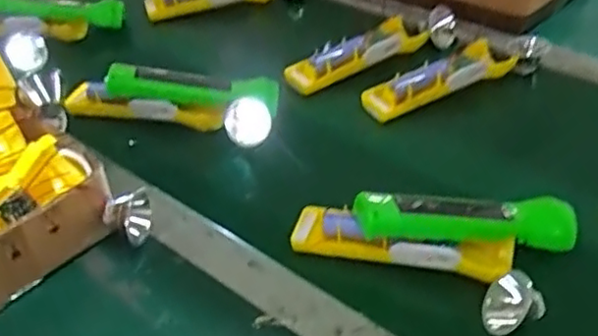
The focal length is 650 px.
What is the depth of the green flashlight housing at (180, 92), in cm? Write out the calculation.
Edge pixels: (104, 78), (279, 96)
Actual span ≈ 17.2 cm
Span in the image = √((279 - 104)² + (96 - 78)²) = 176 px
Depth = focal length × actual span / span in the image = 650 × 17.2 / 176 = 63.5 cm
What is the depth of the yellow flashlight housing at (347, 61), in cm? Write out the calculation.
Edge pixels: (290, 85), (424, 30)
Actual span ≈ 15.6 cm
Span in the image = √((424 - 290)² + (85 - 30)²) = 145 px
Depth = focal length × actual span / span in the image = 650 × 15.6 / 145 = 69.9 cm
